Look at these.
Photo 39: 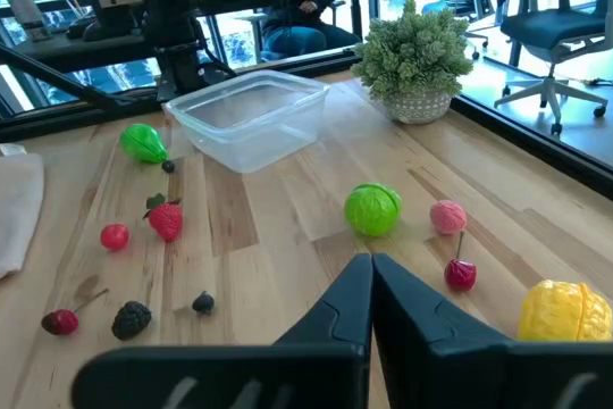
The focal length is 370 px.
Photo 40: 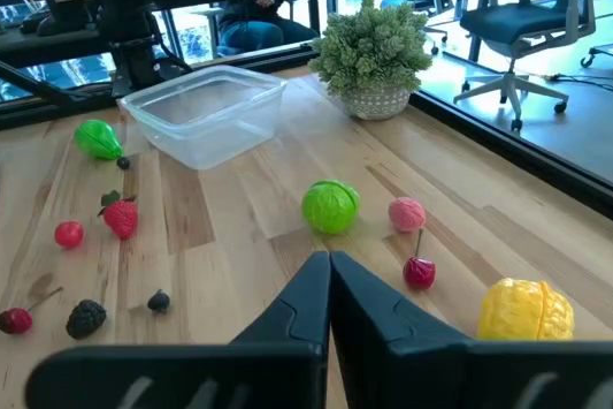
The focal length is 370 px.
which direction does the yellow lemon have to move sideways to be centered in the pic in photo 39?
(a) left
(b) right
a
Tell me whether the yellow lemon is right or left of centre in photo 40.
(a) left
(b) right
b
